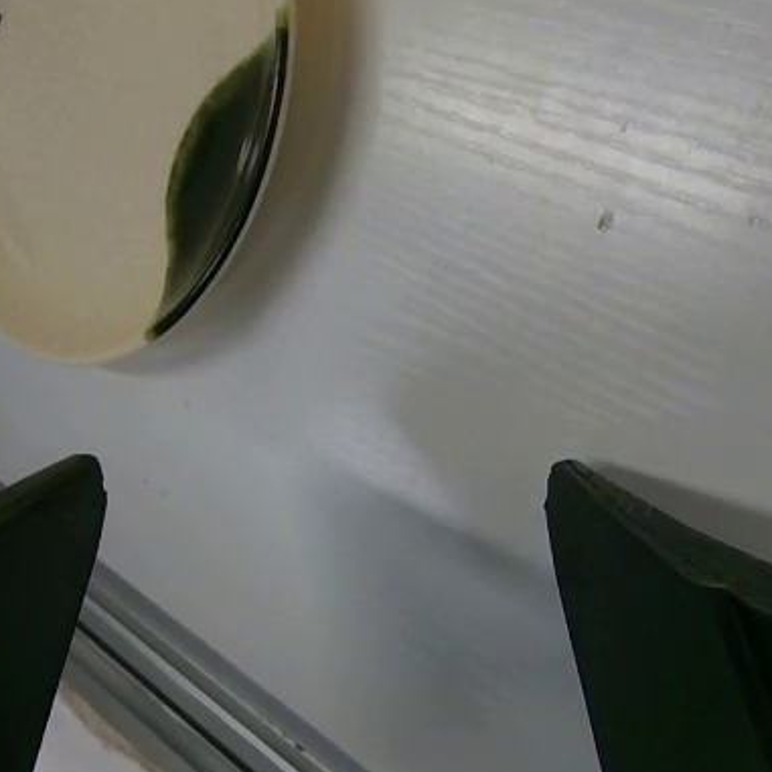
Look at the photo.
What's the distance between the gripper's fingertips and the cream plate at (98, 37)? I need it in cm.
14.3cm.

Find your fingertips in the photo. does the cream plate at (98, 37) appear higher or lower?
Higher.

